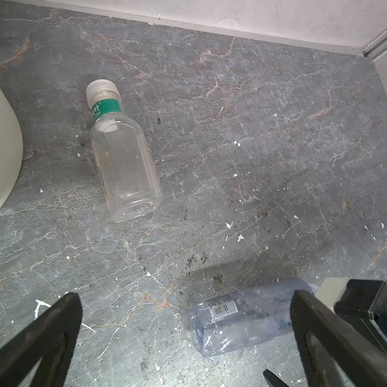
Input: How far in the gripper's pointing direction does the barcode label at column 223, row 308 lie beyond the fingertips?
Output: 9.5 centimeters.
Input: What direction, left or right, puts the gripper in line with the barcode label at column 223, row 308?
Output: Right.
